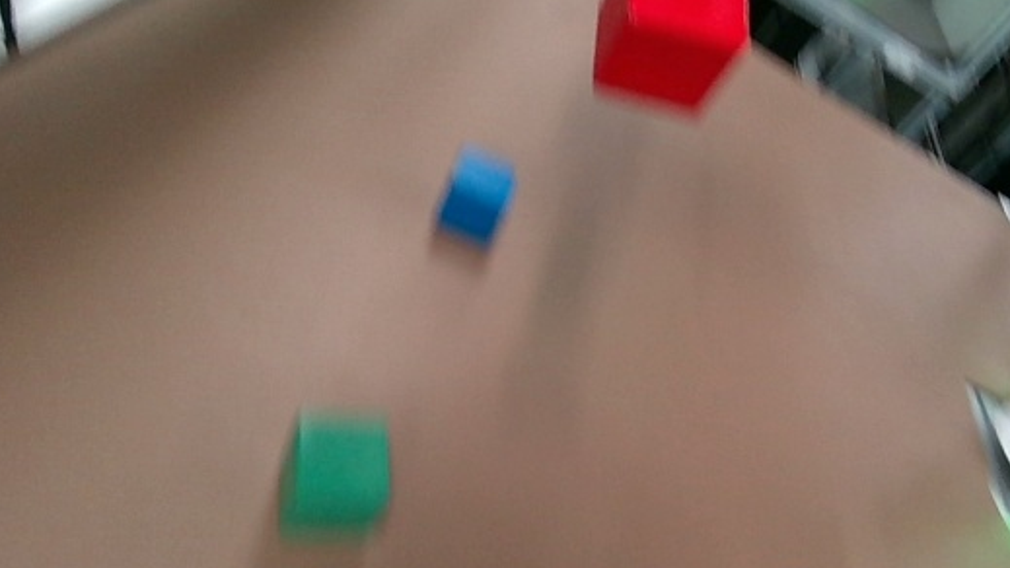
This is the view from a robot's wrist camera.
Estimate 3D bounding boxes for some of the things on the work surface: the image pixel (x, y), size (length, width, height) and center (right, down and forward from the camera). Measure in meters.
green cube: [337, 483], [0.054, 0.053, 0.050], [-0.097, 0.112, 0.433] m

